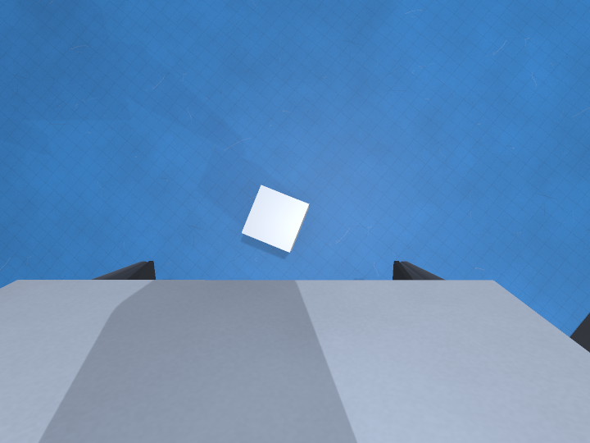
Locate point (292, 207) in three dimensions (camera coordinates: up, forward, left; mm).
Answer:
(8, 195, 2)

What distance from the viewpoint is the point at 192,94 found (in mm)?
231

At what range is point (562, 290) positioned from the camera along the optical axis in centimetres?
21.7

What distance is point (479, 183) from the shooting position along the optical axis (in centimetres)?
22.2

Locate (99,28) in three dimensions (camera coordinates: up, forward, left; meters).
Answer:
(0.132, 0.235, 0.134)

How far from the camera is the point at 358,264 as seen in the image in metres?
0.22

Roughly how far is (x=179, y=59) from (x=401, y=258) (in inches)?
7.82

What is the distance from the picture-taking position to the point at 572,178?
22.0 centimetres

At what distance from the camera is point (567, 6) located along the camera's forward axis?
0.23m

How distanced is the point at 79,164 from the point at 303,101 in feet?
0.51

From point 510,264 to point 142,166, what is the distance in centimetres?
24.8

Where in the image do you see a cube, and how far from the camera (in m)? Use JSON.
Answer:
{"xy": [275, 218], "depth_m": 0.195}

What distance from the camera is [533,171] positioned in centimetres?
22.1

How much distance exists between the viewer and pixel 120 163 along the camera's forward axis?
9.06 inches

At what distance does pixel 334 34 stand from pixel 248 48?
58 millimetres
